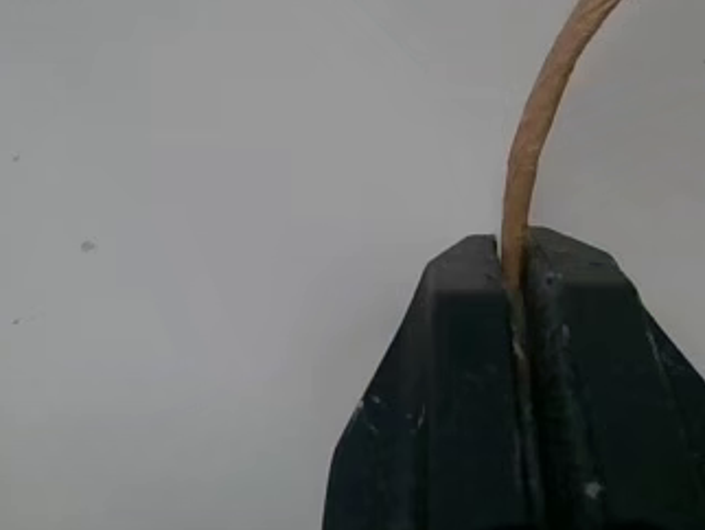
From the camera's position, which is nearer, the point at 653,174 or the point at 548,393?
the point at 548,393

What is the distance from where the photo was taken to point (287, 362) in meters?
0.102

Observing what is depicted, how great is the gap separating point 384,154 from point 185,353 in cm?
3.4

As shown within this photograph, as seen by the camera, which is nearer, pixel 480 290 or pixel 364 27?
pixel 480 290

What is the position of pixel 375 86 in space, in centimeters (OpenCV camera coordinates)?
(0.3, -2.4, 11.3)

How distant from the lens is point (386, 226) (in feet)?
0.345

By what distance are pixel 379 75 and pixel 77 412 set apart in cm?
5.5

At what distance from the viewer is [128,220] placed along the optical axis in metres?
0.110

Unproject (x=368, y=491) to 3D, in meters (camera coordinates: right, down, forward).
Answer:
(0.001, 0.017, 0.066)

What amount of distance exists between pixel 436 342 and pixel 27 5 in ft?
0.281

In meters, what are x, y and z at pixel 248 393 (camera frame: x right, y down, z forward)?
(-0.012, 0.014, 0.101)

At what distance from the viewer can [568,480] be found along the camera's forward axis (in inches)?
2.59

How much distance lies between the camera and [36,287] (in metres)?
0.108

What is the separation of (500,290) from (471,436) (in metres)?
0.017

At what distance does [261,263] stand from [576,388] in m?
0.049

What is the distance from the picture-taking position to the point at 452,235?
10.3cm

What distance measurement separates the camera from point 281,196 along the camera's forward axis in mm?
109

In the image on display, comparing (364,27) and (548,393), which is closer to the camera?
(548,393)

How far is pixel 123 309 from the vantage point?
10.6cm

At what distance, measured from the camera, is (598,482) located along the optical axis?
6.3 centimetres

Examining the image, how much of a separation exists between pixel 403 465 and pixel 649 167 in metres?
0.054
